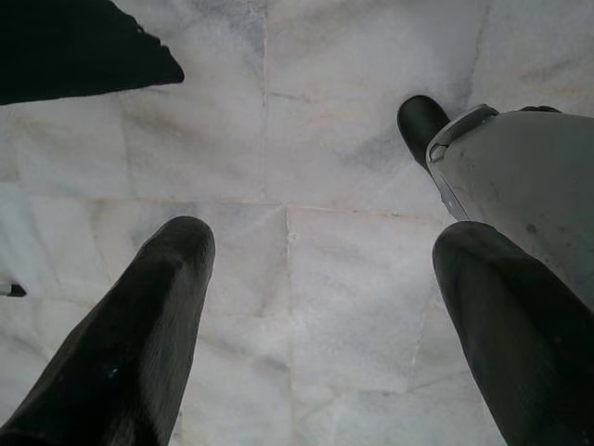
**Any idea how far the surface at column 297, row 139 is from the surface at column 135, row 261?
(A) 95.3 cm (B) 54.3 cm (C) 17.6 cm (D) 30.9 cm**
B

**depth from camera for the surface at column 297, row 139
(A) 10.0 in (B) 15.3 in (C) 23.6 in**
C

